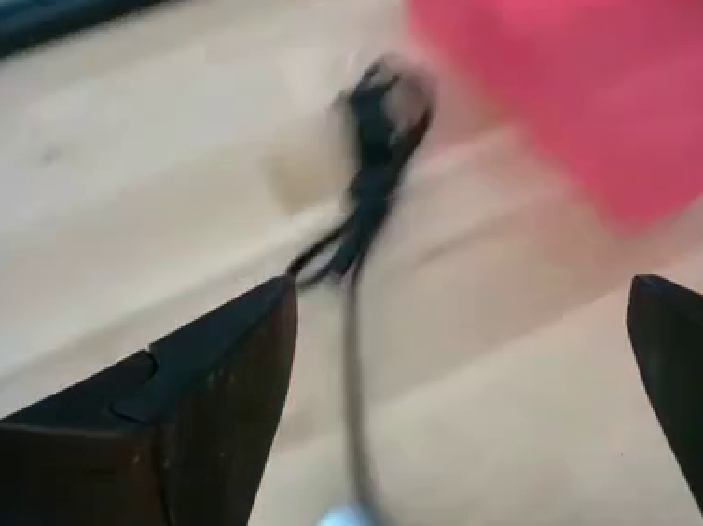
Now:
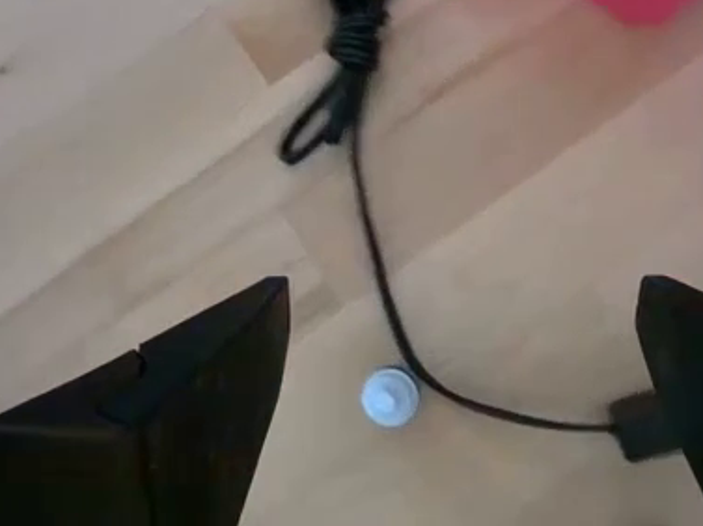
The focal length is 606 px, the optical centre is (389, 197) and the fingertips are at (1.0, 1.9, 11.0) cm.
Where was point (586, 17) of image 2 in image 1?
[579, 209]
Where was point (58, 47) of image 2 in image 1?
[106, 146]
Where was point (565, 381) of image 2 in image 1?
out of view
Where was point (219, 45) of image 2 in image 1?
[247, 174]
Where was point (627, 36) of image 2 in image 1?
[614, 232]
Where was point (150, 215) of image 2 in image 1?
[150, 315]
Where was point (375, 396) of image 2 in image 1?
[335, 524]
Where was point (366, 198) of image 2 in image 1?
[356, 334]
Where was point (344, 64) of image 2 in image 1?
[359, 208]
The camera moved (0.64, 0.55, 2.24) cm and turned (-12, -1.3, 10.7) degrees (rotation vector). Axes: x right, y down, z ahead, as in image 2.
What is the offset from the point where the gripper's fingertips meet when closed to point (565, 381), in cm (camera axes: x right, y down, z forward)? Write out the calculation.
In image 1: out of view, so can't triangulate
Estimated depth ~ 21.6 cm
Right of the camera = (x - centre x) * depth / focal length = (565 - 389) * 21.6 / 606 = 6.3 cm
Down from the camera = (y - centre y) * depth / focal length = (381 - 197) * 21.6 / 606 = 6.6 cm
From the fingertips = (right, down, depth) - fingertips = (6.3, 6.6, 21.6) - (1.0, 1.9, 11.0) = (5.3, 4.7, 10.6) cm
Between the fingers? no
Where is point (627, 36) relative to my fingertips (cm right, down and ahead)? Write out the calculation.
In image 1: (614, 232)
Lens distortion: small, but the point shifts too little to triangulate reliably
Estimated depth ~ 24.5 cm
Right of the camera = (x - centre x) * depth / focal length = (627 - 389) * 24.5 / 606 = 9.6 cm
Down from the camera = (y - centre y) * depth / focal length = (36 - 197) * 24.5 / 606 = -6.5 cm
From the fingertips = (right, down, depth) - fingertips = (9.6, -6.5, 24.5) - (1.0, 1.9, 11.0) = (8.6, -8.4, 13.5) cm
Between the fingers? no
